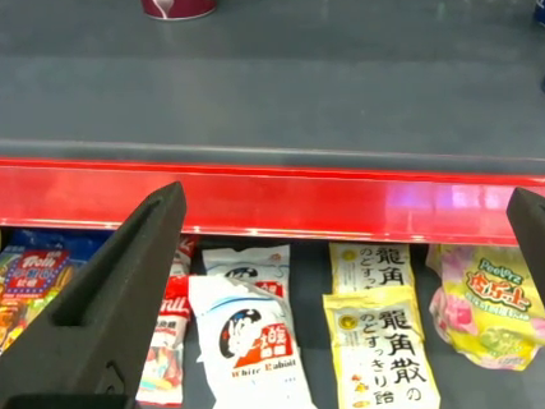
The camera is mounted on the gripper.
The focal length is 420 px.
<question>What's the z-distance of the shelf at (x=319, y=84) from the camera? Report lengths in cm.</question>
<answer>24.4 centimetres</answer>
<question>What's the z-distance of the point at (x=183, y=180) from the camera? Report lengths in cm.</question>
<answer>20.1 centimetres</answer>
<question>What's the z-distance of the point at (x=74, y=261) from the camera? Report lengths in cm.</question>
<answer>57.0 centimetres</answer>
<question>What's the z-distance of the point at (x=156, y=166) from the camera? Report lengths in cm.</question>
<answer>20.3 centimetres</answer>
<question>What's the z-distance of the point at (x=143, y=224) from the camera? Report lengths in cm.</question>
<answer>11.2 centimetres</answer>
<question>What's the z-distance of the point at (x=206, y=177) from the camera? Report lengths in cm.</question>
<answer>19.8 centimetres</answer>
